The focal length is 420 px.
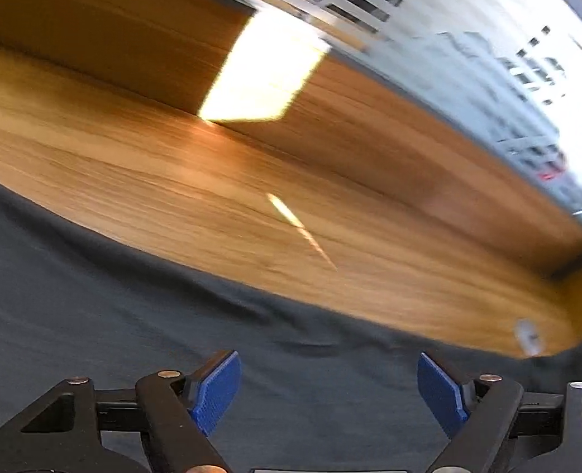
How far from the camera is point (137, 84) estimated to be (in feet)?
1.27

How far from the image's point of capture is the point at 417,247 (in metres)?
0.49

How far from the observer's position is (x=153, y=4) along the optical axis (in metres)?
0.33

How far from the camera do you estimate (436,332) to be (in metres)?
0.43

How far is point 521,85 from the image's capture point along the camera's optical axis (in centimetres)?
38.6

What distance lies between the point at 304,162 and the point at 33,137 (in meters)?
0.29

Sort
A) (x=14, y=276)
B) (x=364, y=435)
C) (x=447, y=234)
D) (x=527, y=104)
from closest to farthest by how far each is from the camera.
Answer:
1. (x=14, y=276)
2. (x=364, y=435)
3. (x=527, y=104)
4. (x=447, y=234)

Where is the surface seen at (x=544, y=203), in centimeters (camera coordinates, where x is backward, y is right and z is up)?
(-52.7, 36.5, 5.0)

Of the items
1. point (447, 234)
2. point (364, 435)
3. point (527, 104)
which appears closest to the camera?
point (364, 435)

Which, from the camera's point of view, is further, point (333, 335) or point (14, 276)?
point (333, 335)

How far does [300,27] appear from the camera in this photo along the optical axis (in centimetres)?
35.3

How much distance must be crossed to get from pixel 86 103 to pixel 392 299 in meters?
0.36

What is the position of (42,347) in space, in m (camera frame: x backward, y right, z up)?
(-0.196, -0.138, -0.059)

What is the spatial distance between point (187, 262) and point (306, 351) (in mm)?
114

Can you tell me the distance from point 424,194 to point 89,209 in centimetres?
39.2

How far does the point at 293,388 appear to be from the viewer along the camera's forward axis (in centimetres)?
27.5

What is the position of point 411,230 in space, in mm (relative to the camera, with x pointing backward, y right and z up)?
(-510, 150, 7)

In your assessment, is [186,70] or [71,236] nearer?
[71,236]

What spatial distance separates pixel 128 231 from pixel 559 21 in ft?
1.43

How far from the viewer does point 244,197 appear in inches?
15.41

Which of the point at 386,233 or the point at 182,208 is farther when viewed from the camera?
the point at 386,233

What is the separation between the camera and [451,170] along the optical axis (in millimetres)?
484

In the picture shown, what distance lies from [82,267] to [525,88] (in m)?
0.45
